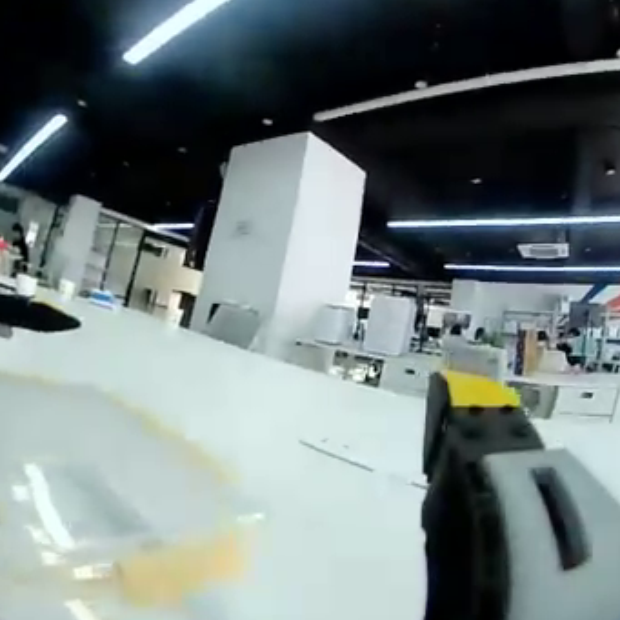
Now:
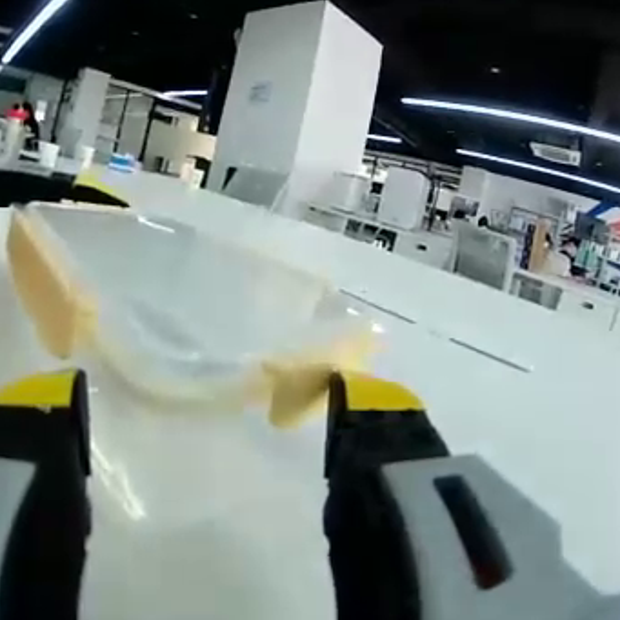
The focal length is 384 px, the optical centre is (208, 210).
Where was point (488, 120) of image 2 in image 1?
[474, 231]
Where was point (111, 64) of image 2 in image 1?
[102, 193]
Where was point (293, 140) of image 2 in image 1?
[278, 275]
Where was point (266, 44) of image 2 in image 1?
[251, 178]
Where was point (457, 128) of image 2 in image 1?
[443, 244]
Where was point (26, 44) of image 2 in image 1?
[20, 165]
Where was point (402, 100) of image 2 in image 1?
[388, 224]
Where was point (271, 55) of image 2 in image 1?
[256, 189]
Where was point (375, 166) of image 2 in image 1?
[364, 291]
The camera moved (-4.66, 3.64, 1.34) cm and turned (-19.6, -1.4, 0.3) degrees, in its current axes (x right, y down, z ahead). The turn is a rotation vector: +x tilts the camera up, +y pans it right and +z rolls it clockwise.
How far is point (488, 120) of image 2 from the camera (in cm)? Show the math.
Same point in image 1: (474, 231)
Lens distortion: too large to triangulate
Depth by eye ≈ 430.3 cm
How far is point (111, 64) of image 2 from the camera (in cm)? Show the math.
Same point in image 1: (102, 193)
Lens distortion: too large to triangulate
Depth by eye ≈ 525.9 cm
